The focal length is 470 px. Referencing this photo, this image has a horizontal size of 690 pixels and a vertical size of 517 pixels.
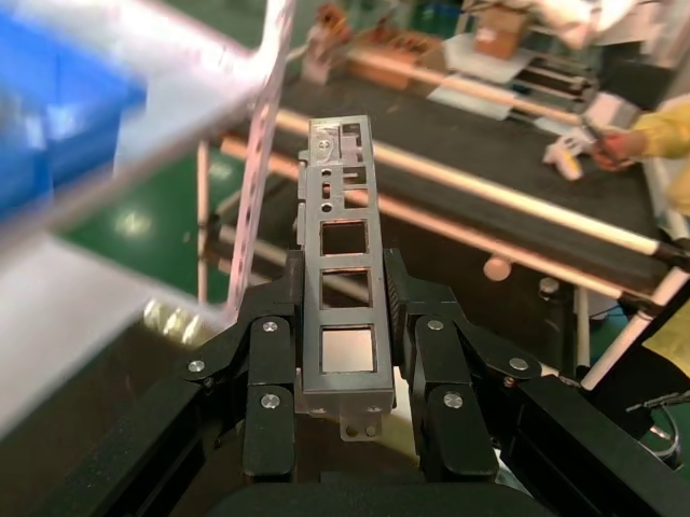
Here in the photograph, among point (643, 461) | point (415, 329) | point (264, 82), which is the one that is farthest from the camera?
point (264, 82)

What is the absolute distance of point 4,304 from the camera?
0.611 m

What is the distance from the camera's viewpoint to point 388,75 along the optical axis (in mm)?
1515

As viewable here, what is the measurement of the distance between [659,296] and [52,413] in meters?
1.119

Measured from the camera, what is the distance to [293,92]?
1.247 meters

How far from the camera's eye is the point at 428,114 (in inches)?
54.70

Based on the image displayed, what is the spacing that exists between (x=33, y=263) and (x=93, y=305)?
12.4cm

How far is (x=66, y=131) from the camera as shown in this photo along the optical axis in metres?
0.258

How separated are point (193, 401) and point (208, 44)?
19.91 inches

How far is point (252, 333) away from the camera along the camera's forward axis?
119 mm

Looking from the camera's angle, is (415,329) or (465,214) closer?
(415,329)

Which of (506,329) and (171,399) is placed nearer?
(171,399)

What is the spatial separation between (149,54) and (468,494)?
49.8cm

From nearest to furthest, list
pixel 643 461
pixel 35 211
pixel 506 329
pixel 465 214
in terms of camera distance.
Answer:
pixel 643 461
pixel 35 211
pixel 465 214
pixel 506 329

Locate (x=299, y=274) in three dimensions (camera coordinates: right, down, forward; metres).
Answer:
(-0.015, 0.005, 0.152)

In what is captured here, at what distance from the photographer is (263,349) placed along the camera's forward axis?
4.44 inches

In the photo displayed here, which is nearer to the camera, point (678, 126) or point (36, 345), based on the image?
point (36, 345)

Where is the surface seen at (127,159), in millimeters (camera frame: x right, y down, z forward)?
(-157, -71, 330)

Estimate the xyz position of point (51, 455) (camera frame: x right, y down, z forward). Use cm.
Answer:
(-27.4, 18.3, 41.4)

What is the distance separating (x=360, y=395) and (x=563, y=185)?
1.302m

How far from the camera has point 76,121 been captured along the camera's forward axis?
0.865 feet

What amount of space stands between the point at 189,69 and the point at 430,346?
1.438 ft

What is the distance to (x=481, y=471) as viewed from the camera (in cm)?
8.3
